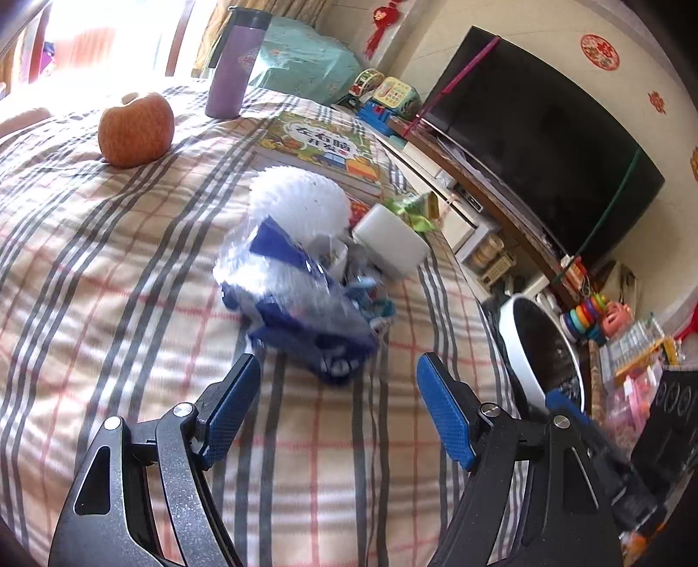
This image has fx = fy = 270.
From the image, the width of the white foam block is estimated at 0.05 m.
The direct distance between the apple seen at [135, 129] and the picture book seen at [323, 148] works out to 0.24 m.
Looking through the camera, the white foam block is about 0.17 m away.
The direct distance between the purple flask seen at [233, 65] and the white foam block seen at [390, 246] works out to 0.37 m.
